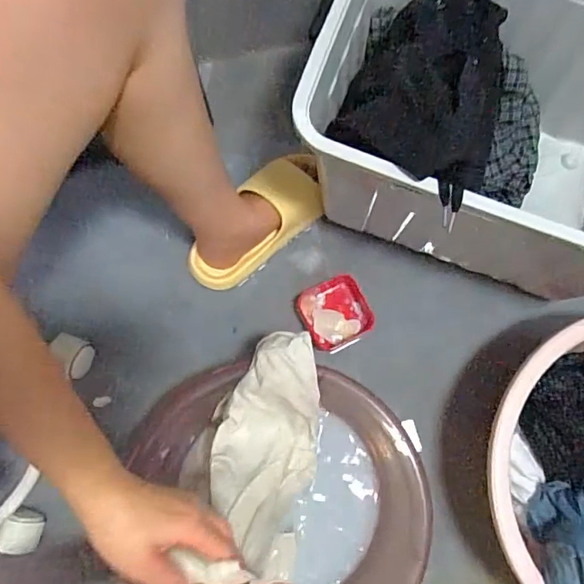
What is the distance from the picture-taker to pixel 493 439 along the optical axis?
1.907 feet

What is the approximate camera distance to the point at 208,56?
81.2 centimetres

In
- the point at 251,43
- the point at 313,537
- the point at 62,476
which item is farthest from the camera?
the point at 251,43

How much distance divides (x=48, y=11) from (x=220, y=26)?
471mm

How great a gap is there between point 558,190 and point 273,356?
0.53 meters

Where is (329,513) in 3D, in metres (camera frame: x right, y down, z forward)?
(0.050, 0.292, 0.661)

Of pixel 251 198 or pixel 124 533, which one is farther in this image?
pixel 251 198

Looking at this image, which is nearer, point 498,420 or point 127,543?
point 127,543

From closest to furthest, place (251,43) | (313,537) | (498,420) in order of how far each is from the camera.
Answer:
(498,420)
(313,537)
(251,43)

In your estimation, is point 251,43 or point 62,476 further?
point 251,43

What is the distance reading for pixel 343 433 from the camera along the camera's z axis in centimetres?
67.5

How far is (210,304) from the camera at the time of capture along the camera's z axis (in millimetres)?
743

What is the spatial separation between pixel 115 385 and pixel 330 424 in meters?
0.29

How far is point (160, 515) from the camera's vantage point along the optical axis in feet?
1.31

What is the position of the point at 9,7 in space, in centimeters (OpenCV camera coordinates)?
(-18.2, -18.4, 36.1)

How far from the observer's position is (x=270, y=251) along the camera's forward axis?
73.0cm

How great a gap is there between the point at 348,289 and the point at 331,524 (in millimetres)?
319

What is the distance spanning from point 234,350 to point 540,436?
42.8 cm

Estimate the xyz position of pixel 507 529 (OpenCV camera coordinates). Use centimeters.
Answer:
(24.4, 26.8, 55.1)

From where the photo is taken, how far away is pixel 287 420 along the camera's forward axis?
0.60 metres

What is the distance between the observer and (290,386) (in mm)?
575

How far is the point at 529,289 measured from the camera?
2.291ft

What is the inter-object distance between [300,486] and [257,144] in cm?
52.7
